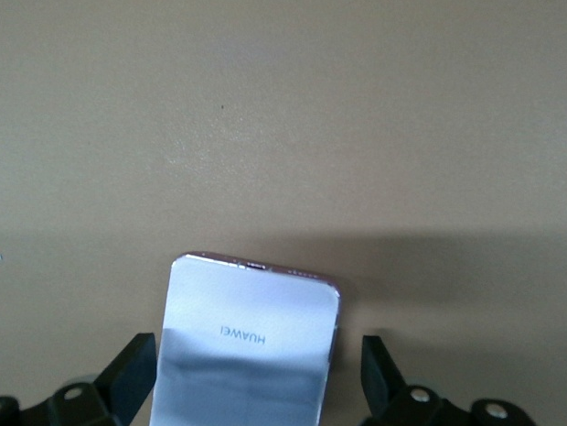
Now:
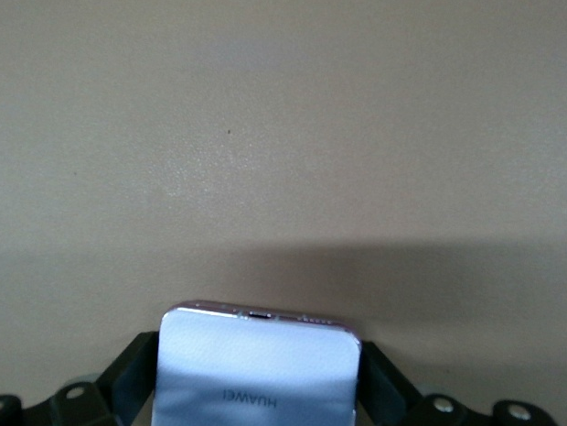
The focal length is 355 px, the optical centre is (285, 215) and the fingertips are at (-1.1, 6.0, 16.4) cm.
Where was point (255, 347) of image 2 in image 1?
[250, 292]
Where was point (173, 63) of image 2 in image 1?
[174, 45]
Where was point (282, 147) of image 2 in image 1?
[269, 121]
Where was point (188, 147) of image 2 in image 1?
[187, 121]
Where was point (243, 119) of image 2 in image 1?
[235, 96]
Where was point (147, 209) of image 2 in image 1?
[151, 175]
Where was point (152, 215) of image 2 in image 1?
[155, 180]
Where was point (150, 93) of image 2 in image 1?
[153, 72]
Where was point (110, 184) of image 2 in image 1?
[118, 152]
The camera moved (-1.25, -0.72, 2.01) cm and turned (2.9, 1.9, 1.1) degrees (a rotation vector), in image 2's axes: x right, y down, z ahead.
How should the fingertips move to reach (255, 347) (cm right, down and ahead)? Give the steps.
Same point in image 1: (250, 292)
Lens distortion: small
With the camera's turn undone = (250, 292) rotated by (-2.9, -1.9, -1.1) degrees = (239, 312)
Disparity in y = 312 - 347 = -35 px
Pixels from centre = 312 - 215 = 97 px
Depth = (focal length * move down - pixels from centre * move ahead) / disparity = (355 * (-0.72) - 97 * 2.01) / (-35) = (-255.6 - 194.97) / (-35) = -450.57 / (-35) = 12.9 cm
Right of the camera = (x - centre x) * depth / focal length = (255 - 285) * 12.9 / 355 = -1.1 cm
Down from the camera = (y - centre y) * depth / focal length = (347 - 215) * 12.9 / 355 = 4.8 cm
From the fingertips = (right, down, depth) - fingertips = (-1.1, 4.8, 12.9) - (-1.1, 6.0, 16.4) = (0.0, -1.2, -3.5) cm
Between the fingers? maybe
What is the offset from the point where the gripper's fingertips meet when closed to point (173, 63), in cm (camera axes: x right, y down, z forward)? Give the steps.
Same point in image 1: (174, 45)
Lens distortion: small
With the camera's turn undone = (174, 45) rotated by (-2.9, -1.9, -1.1) degrees = (161, 67)
Disparity in x = 161 - 173 = -12 px
Pixels from centre = 161 - 285 = -124 px
Depth = (focal length * move right - pixels from centre * move ahead) / disparity = (355 * (-1.25) - (-124) * 2.01) / (-12) = (-443.75 - (-249.24)) / (-12) = -194.51 / (-12) = 16.2 cm
Right of the camera = (x - centre x) * depth / focal length = (173 - 285) * 16.2 / 355 = -5.1 cm
Down from the camera = (y - centre y) * depth / focal length = (63 - 215) * 16.2 / 355 = -6.9 cm
From the fingertips = (right, down, depth) - fingertips = (-5.1, -6.9, 16.2) - (-1.1, 6.0, 16.4) = (-4.0, -12.9, -0.2) cm
Between the fingers? no
